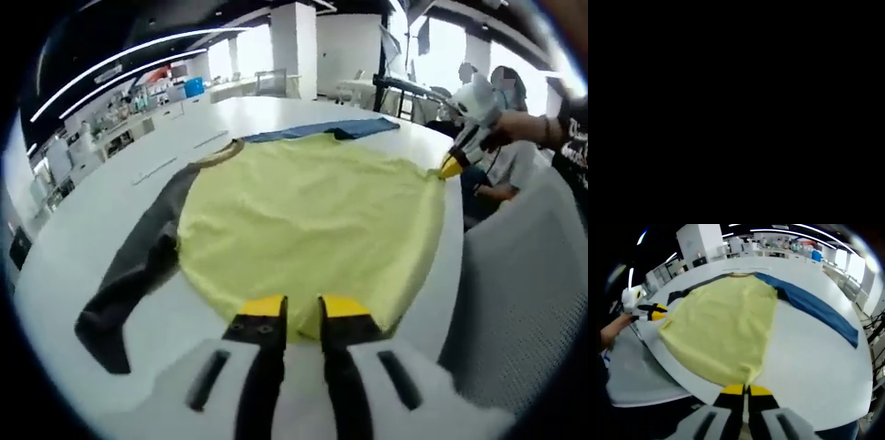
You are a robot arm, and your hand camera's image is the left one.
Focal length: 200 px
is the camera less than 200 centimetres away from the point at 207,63 no
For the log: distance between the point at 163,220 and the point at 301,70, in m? 4.488 metres
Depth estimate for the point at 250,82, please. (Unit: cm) 248.7 centimetres
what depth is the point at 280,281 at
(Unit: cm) 17.0 centimetres
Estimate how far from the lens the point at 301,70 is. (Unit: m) 3.352 metres
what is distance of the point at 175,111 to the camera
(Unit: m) 1.624 metres
